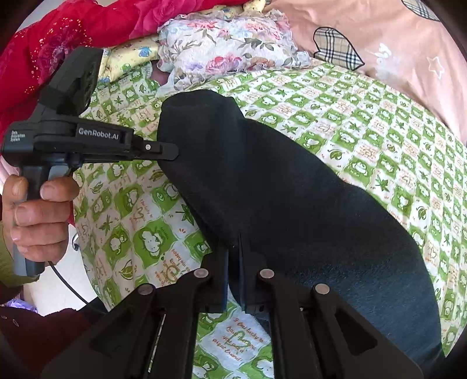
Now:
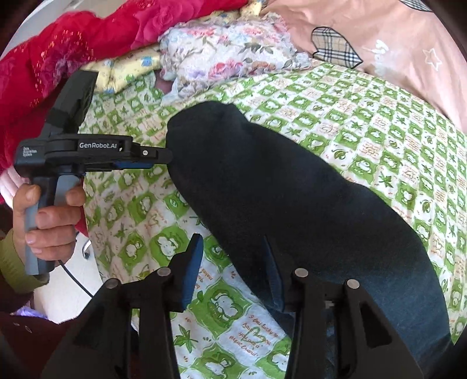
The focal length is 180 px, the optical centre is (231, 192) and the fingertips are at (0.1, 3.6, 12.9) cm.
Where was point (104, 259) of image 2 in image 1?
[89, 252]
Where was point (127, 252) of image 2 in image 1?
[111, 245]
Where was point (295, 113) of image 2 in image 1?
[291, 110]
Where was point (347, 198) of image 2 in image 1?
[343, 200]
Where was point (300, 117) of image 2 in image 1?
[297, 114]
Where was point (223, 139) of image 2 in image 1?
[215, 133]
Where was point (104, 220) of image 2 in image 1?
[90, 212]
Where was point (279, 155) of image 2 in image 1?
[274, 152]
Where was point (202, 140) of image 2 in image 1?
[197, 132]
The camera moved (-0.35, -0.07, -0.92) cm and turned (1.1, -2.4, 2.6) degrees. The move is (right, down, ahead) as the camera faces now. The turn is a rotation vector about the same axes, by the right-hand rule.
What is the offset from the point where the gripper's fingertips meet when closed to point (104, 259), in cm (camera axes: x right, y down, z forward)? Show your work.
In image 1: (89, 252)
Lens distortion: too large to triangulate
Estimated depth ~ 18.4 cm
Right of the camera ~ -17.0 cm
Down from the camera ~ 9.0 cm
Offset = (right, down, depth) - fingertips = (-17.0, 9.0, 18.4) - (0.1, 3.6, 12.9) = (-17.1, 5.4, 5.5) cm
Would the fingertips close on that exact spot? no
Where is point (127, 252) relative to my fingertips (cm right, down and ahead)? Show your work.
In image 1: (111, 245)
Lens distortion: too large to triangulate
Estimated depth ~ 18.0 cm
Right of the camera ~ -12.3 cm
Down from the camera ~ 7.1 cm
Offset = (right, down, depth) - fingertips = (-12.3, 7.1, 18.0) - (0.1, 3.6, 12.9) = (-12.4, 3.5, 5.1) cm
Would the fingertips close on that exact spot? no
